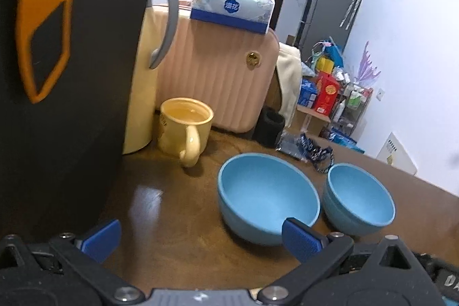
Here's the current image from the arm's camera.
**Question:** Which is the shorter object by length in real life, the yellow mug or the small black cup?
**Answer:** The small black cup

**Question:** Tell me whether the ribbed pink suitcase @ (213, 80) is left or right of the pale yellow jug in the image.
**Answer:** Right

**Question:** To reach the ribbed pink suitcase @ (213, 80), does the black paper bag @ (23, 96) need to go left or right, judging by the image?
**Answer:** Right

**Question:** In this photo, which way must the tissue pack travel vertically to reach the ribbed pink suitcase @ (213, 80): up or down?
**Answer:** Down

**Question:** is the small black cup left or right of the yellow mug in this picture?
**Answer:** Right

